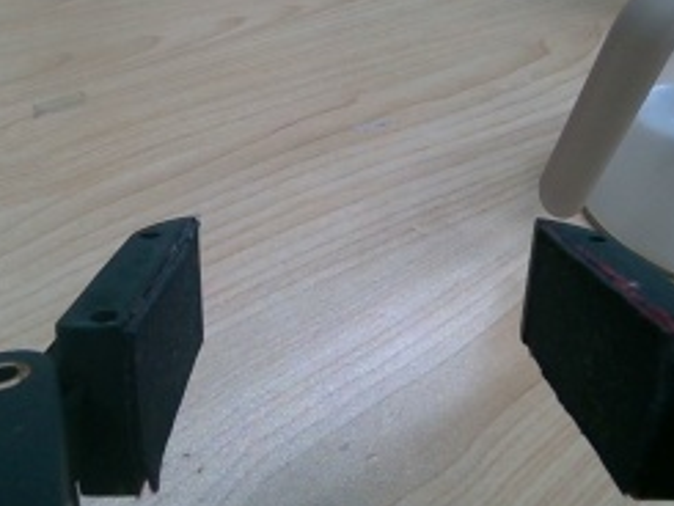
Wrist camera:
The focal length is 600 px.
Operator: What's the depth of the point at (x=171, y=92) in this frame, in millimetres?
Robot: approximately 249 millimetres
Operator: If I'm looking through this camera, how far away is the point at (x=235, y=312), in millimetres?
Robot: approximately 170 millimetres
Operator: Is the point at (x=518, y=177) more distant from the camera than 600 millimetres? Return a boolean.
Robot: false
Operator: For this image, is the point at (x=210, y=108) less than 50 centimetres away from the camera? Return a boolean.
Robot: true
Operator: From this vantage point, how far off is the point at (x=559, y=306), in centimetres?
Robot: approximately 9 centimetres
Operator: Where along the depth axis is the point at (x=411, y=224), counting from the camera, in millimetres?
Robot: approximately 206 millimetres
